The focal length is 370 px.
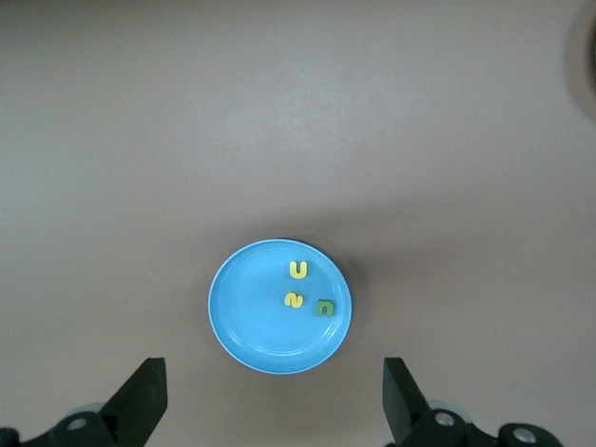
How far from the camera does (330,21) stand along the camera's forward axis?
464 mm

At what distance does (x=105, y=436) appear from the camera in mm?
97

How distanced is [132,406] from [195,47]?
0.47 meters

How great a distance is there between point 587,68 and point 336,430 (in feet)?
1.99

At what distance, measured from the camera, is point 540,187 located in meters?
0.49

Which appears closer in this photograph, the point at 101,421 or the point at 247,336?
the point at 101,421

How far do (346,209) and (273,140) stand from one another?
0.14 meters

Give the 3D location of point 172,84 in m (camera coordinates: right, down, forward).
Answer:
(-0.165, -0.184, 0.485)

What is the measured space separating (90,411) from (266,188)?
16.11 inches

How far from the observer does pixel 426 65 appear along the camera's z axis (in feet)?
1.53

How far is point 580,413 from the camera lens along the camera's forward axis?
1.776 ft

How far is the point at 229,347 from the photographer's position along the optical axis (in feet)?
1.72

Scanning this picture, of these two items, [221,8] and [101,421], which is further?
[221,8]

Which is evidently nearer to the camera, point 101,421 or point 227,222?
point 101,421

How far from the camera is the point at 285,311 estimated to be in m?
0.53

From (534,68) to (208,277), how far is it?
0.51m

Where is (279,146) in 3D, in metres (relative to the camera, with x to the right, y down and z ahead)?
(-0.024, -0.102, 0.493)

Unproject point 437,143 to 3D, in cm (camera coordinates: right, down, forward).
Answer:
(18.4, -10.6, 48.3)

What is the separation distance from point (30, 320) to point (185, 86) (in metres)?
0.42

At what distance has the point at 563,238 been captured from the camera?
49.7cm

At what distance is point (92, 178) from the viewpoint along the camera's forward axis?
0.51m
